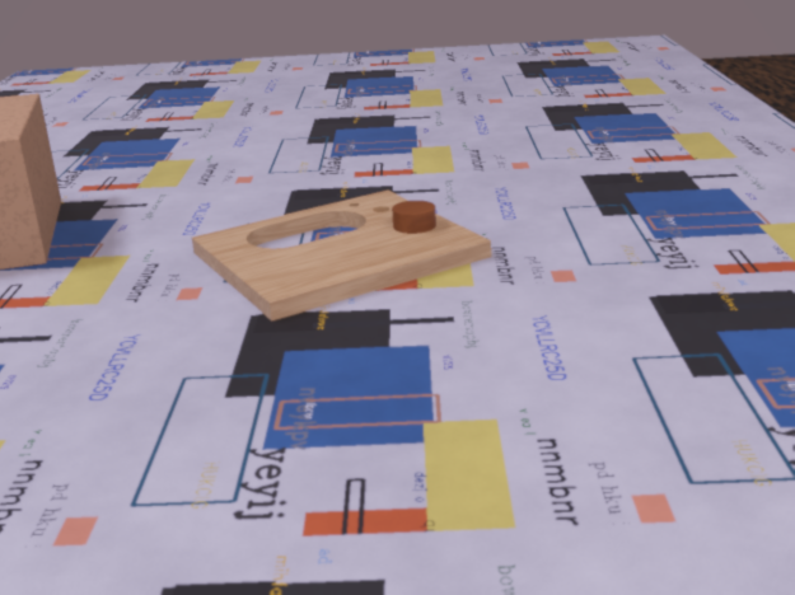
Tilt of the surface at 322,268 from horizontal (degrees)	0
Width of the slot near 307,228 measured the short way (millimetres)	47
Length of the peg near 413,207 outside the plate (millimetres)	13
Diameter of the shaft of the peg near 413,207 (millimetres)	29
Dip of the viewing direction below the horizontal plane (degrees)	25
